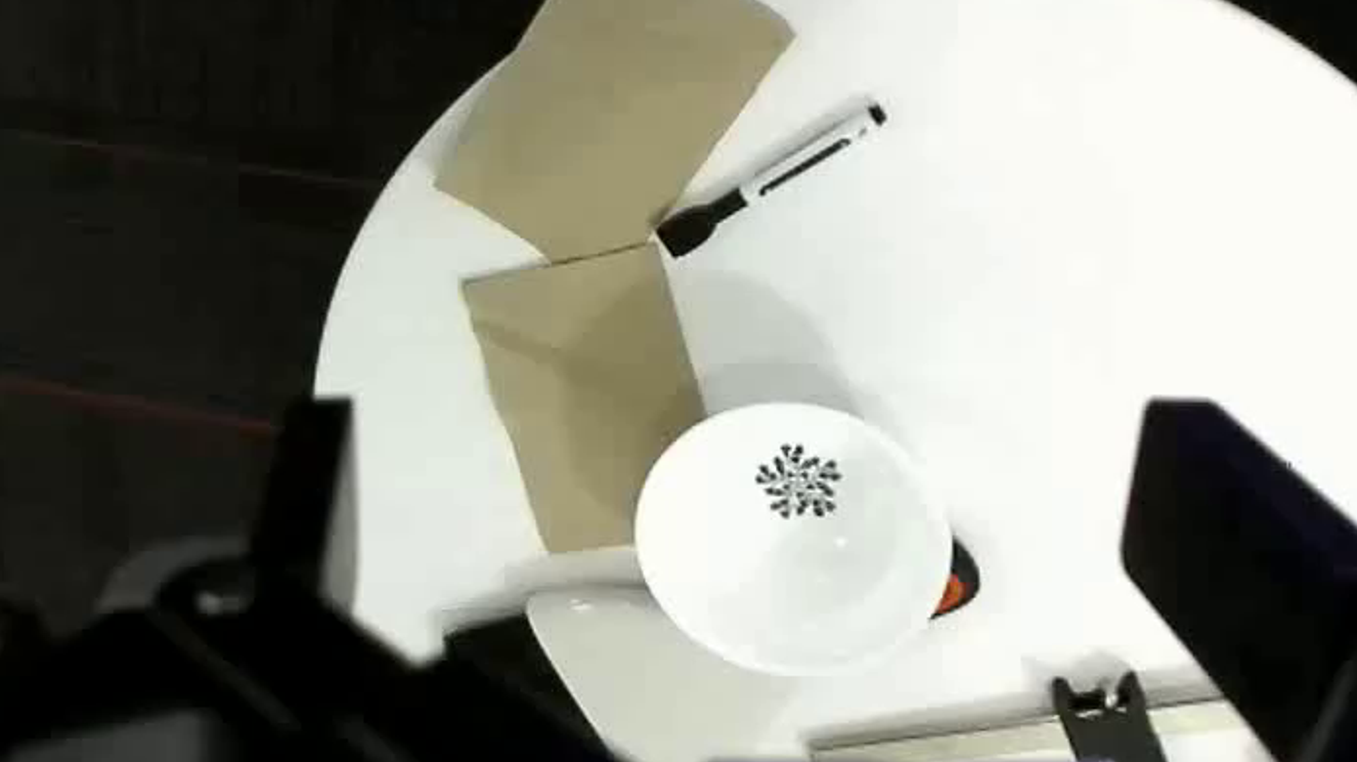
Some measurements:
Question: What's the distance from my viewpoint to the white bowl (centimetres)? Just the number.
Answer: 72.7

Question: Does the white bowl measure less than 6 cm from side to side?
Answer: No

